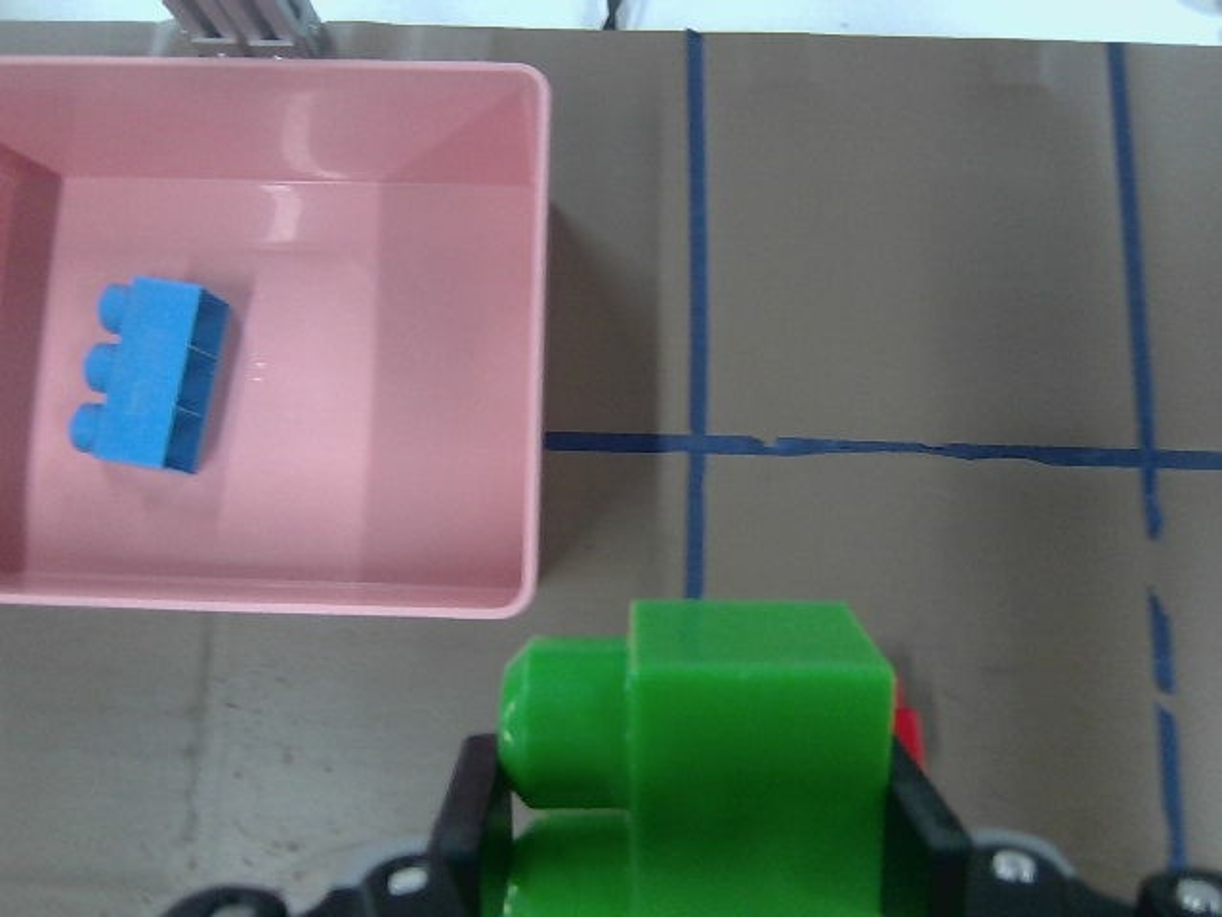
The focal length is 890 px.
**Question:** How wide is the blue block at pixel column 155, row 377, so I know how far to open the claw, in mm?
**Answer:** 62 millimetres

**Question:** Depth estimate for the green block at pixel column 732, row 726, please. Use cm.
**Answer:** 12.6 centimetres

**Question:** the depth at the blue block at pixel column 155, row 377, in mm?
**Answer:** 438 millimetres

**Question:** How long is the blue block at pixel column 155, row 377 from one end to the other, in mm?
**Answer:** 92 millimetres

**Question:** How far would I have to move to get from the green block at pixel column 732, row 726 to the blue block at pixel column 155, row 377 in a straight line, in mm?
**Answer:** 403 millimetres

